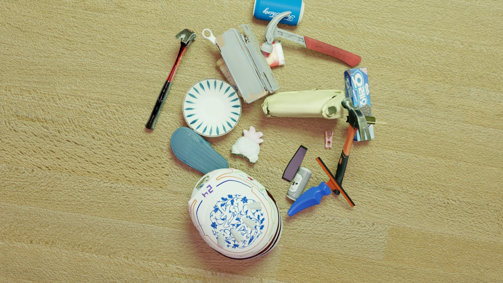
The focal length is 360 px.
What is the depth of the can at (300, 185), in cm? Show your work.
Edges: (306, 168), (290, 199)
Real span ≈ 11.2 cm
Span in the image = √((306 − 290)² + (199 − 168)²) = 35 px
Distance from the camera = focal length × real span / span in the image = 360 × 11.2 / 35 = 115.2 cm
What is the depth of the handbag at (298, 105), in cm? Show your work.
Edges: (261, 104), (341, 104)
Real span ≈ 23.9 cm
Span in the image = 341 − 261 = 80 px
Distance from the camera = focal length × real span / span in the image = 360 × 23.9 / 80 = 107.5 cm
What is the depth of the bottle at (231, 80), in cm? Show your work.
Edges: (221, 57), (242, 99)
Real span ≈ 14.6 cm
Span in the image = √((242 − 221)² + (99 − 57)²) = 47 px
Distance from the camera = focal length × real span / span in the image = 360 × 14.6 / 47 = 111.8 cm
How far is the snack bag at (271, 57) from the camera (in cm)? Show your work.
Edges: (272, 44), (284, 63)
Real span ≈ 7.1 cm
Span in the image = √((284 − 272)² + (63 − 44)²) = 22 px
Distance from the camera = focal length × real span / span in the image = 360 × 7.1 / 22 = 116.2 cm
